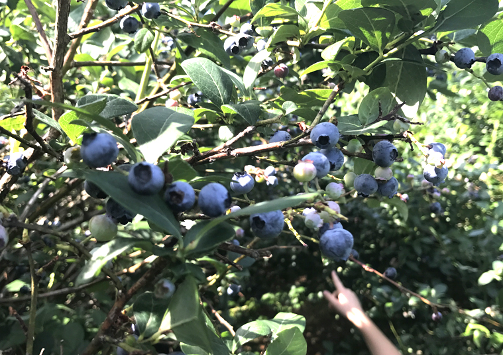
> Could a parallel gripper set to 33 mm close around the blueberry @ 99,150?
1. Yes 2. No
1
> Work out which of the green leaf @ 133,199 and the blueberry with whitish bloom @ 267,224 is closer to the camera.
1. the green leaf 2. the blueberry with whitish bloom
1
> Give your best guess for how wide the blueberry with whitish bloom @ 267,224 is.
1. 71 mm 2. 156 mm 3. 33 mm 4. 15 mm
4
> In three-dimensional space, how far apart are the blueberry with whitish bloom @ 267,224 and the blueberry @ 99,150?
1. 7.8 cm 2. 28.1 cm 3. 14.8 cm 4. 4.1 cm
1
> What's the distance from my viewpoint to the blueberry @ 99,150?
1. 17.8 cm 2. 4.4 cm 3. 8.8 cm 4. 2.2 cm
1
